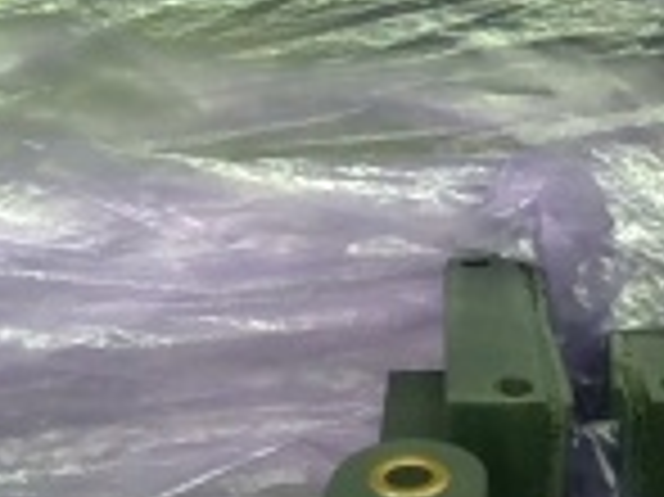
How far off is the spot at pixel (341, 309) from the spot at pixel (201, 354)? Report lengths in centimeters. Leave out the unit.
2.1
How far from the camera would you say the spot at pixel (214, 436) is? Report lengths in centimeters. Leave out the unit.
13.2
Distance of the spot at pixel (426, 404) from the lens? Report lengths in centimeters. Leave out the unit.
8.9
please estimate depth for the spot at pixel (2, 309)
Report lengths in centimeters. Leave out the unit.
15.1
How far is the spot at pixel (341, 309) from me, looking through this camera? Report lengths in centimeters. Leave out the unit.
14.1
